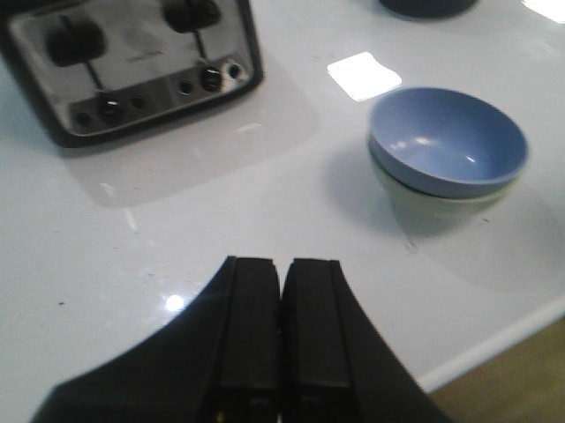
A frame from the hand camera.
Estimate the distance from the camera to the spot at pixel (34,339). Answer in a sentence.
The range from the camera to the spot at pixel (34,339) is 35 cm.
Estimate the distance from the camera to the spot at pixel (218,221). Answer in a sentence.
The range from the camera to the spot at pixel (218,221) is 42 cm.
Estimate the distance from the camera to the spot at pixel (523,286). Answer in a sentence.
The range from the camera to the spot at pixel (523,286) is 35 cm.
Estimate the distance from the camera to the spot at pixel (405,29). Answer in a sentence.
The range from the camera to the spot at pixel (405,29) is 62 cm.
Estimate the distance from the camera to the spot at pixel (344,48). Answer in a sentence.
The range from the camera to the spot at pixel (344,48) is 60 cm.
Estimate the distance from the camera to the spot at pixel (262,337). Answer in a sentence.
The range from the camera to the spot at pixel (262,337) is 8 cm.
